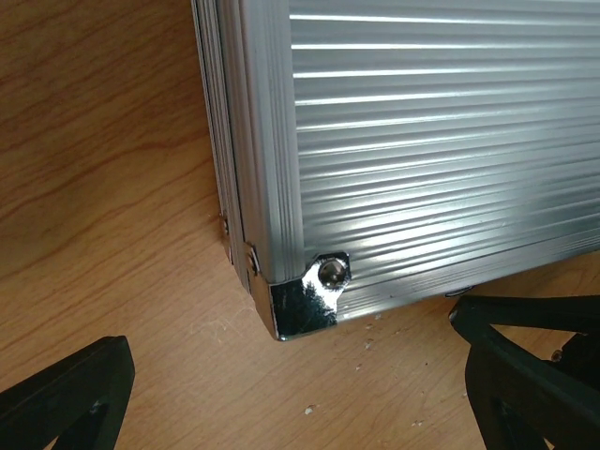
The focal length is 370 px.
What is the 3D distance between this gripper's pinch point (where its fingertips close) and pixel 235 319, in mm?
59

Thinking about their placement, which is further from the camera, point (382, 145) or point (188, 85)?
point (188, 85)

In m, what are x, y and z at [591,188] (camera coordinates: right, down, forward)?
(0.086, -0.011, 0.106)

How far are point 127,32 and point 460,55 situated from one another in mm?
94

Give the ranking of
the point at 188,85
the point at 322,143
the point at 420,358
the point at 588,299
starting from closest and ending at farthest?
the point at 322,143 → the point at 188,85 → the point at 588,299 → the point at 420,358

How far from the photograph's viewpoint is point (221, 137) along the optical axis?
0.330ft

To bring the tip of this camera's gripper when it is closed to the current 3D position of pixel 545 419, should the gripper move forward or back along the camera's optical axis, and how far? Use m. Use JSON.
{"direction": "back", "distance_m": 0.029}

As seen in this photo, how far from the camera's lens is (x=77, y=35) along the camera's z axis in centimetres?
10.5

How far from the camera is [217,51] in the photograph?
87 mm

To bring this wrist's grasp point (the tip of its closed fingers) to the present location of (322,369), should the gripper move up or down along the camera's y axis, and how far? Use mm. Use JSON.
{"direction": "down", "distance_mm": 33}

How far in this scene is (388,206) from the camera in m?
0.083

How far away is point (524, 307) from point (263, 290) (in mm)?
130

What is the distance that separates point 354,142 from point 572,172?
2.77 inches

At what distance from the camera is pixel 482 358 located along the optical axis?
87 mm

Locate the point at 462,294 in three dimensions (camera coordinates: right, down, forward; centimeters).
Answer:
(8.7, 3.6, 19.1)

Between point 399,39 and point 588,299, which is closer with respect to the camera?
point 399,39

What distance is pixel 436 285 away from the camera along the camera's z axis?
0.314ft

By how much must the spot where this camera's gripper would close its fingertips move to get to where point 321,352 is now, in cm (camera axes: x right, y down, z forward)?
(1.1, 2.4, 7.3)

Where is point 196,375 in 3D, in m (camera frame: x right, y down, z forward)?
(-0.041, 0.061, 0.149)

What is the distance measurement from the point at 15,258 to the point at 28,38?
0.214ft

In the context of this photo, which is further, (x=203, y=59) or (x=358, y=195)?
(x=203, y=59)

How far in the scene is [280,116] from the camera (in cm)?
6.8

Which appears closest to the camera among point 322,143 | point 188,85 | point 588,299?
point 322,143

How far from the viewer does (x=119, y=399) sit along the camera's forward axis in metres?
0.089

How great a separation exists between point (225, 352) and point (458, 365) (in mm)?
136

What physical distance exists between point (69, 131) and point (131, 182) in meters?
0.023

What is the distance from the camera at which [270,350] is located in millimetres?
158
